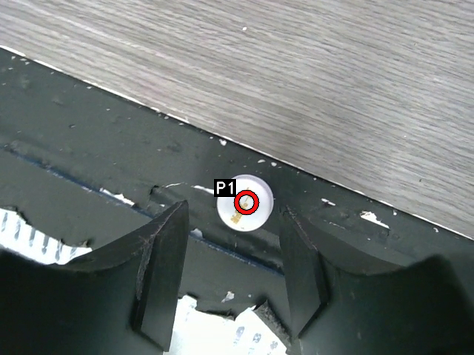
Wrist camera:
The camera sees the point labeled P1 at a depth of 15.5 centimetres.
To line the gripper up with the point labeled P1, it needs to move 0.7 centimetres to the right.
